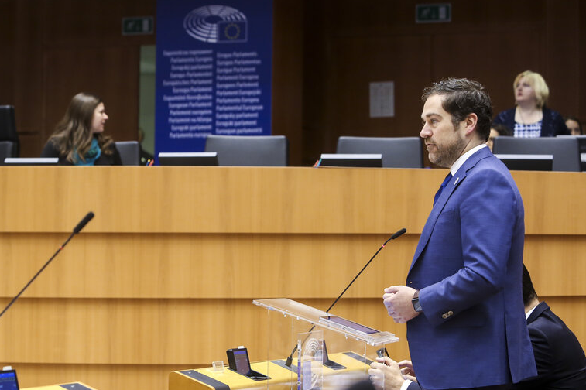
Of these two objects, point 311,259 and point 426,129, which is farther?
point 311,259

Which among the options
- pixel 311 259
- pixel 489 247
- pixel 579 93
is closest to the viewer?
pixel 489 247

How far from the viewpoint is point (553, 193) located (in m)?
5.81

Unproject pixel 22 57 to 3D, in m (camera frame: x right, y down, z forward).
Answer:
(-2.70, -1.37, 13.44)

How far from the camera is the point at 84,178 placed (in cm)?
583

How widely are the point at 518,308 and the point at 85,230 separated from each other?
289 cm

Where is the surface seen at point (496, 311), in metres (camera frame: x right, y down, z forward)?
(0.49, 0.28, 3.22)

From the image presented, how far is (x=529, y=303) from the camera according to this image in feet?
13.8

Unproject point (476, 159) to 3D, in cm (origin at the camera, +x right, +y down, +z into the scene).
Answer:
(45, -9, 334)

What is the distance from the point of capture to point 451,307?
124 inches

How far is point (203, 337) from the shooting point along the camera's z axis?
569 centimetres

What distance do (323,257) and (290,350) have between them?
1.93 m

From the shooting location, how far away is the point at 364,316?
5723 millimetres

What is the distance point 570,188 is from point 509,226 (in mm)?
2798

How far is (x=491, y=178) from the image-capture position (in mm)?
3159

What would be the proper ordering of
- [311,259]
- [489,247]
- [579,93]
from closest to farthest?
[489,247]
[311,259]
[579,93]

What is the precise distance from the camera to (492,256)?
10.1 ft

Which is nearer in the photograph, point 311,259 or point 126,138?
point 311,259

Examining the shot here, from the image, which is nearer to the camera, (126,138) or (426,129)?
(426,129)

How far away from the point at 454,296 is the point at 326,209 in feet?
8.78

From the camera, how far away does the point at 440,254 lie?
10.9 ft

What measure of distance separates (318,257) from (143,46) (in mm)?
7839

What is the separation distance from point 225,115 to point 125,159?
392 cm
